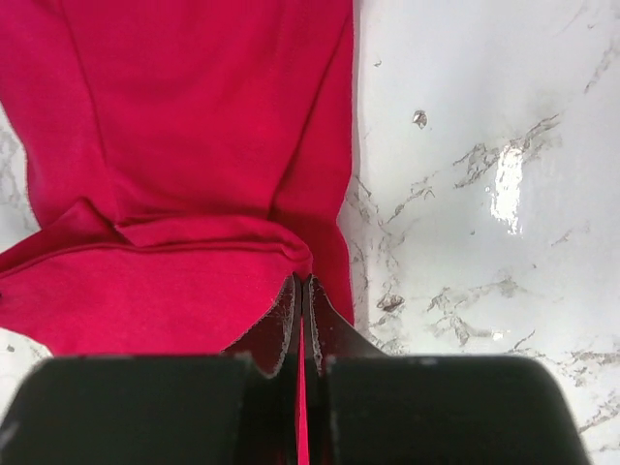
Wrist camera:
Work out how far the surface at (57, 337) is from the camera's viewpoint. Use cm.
About 25.3 cm from the camera.
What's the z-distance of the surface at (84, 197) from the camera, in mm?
It's about 208 mm away.
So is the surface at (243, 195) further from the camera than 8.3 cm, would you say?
Yes.
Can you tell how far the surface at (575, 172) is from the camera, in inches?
5.3 in or so.
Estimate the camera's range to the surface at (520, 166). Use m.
Depth: 0.140 m.
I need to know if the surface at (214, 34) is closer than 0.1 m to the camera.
No.
